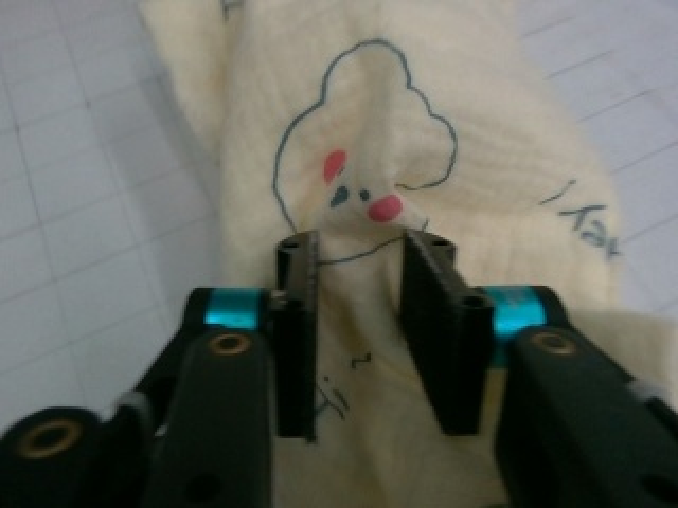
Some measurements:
the spot at column 551, row 369 distance from lens ... 0.06 meters.
the spot at column 526, row 236 depth estimate ... 0.11 meters.
lens-to-spot at column 365, row 434 distance ... 0.09 meters.
further back: the spot at column 528, row 331 or the spot at column 202, row 271 ... The spot at column 202, row 271.
